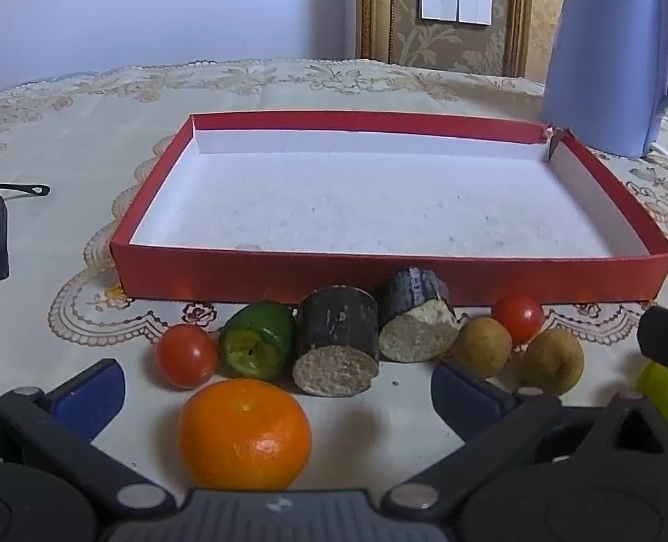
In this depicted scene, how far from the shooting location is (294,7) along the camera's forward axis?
2.801 feet

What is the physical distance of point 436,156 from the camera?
1.195 feet

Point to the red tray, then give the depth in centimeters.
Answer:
(389, 265), 20.3 centimeters

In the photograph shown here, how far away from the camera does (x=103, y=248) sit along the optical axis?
25.4cm

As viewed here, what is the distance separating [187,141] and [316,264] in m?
0.19

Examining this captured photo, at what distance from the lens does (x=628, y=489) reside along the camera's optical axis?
5.7cm

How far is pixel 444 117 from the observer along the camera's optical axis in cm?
35.6

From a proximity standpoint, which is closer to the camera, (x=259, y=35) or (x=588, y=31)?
(x=588, y=31)

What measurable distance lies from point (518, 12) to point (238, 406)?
1.04 metres

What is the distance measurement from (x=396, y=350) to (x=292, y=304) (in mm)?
57

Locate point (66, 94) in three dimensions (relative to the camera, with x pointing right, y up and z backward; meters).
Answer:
(-0.357, 0.239, -0.521)

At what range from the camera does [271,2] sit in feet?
2.75

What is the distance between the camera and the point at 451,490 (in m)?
0.07

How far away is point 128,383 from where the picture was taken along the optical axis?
0.18 metres

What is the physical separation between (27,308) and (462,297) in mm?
224

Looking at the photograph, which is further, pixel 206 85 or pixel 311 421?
pixel 206 85

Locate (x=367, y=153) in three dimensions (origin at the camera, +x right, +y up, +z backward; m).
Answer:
(0.027, 0.092, -0.361)

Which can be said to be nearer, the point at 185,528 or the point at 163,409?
the point at 185,528
